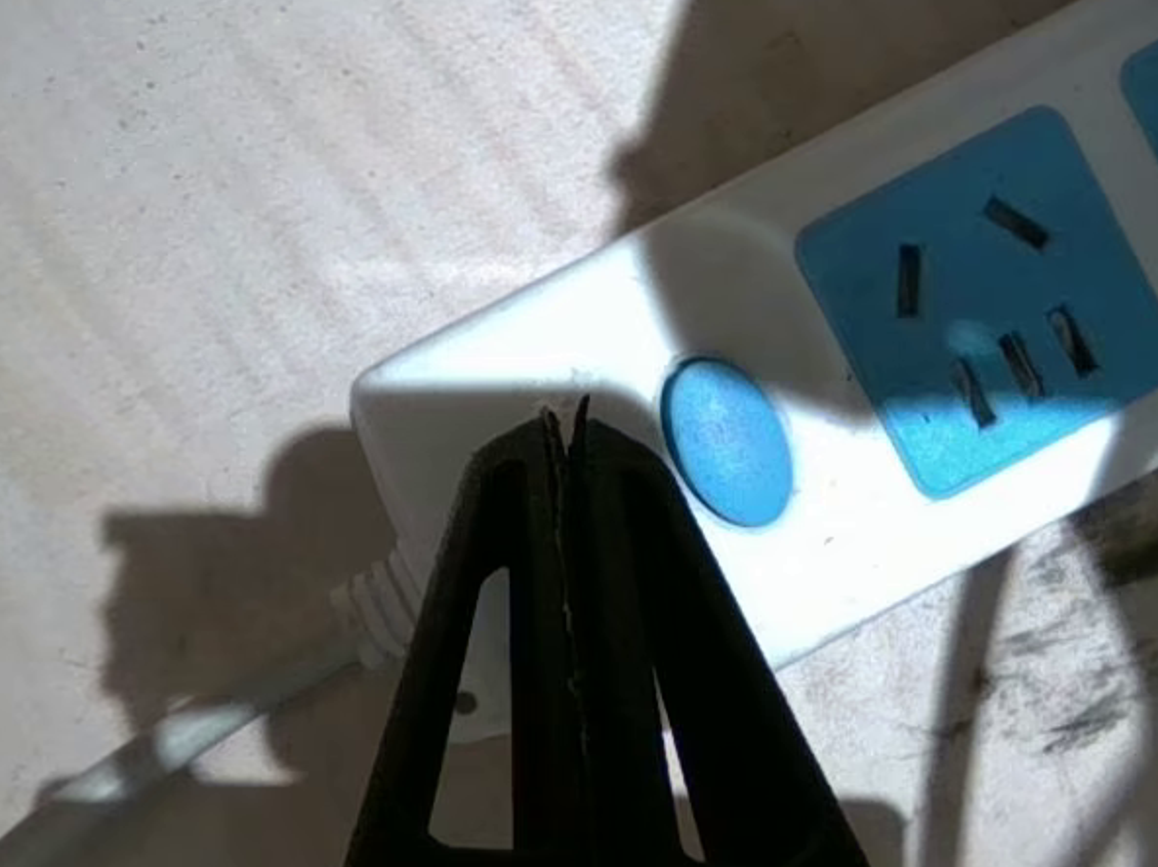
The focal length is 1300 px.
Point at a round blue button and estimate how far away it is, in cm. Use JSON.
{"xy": [713, 405], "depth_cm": 16.2}
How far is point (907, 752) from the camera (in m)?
0.204
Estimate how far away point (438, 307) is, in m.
0.201
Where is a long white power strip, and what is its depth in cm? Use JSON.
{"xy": [688, 297], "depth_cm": 16.3}
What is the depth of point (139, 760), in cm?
19.9
